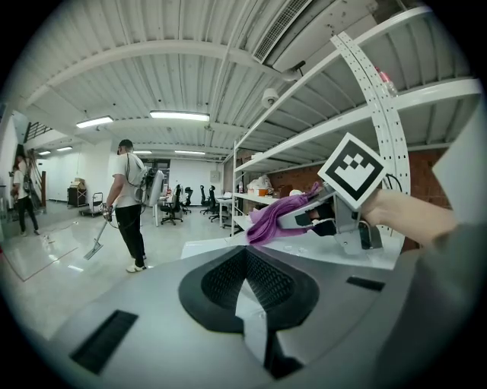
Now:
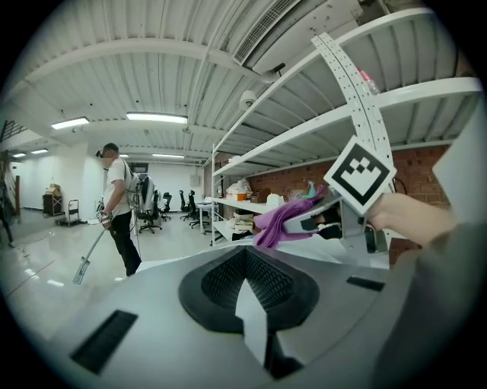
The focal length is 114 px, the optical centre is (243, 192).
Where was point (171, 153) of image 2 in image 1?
[193, 149]
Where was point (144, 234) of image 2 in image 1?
[165, 225]
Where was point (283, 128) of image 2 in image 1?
[305, 125]
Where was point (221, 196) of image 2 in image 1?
[242, 191]
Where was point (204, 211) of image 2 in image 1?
[223, 206]
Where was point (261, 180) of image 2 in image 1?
[282, 177]
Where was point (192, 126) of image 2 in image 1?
[213, 123]
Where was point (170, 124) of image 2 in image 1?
[192, 121]
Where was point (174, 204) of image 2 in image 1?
[195, 198]
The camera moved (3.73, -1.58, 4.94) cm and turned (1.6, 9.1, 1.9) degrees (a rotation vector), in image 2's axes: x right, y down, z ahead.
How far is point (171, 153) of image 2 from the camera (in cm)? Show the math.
In image 1: (193, 149)
Lens distortion: too large to triangulate
Depth ≈ 415.8 cm
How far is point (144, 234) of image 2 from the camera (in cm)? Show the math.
In image 1: (165, 225)
Lens distortion: too large to triangulate
Depth ≈ 243.1 cm
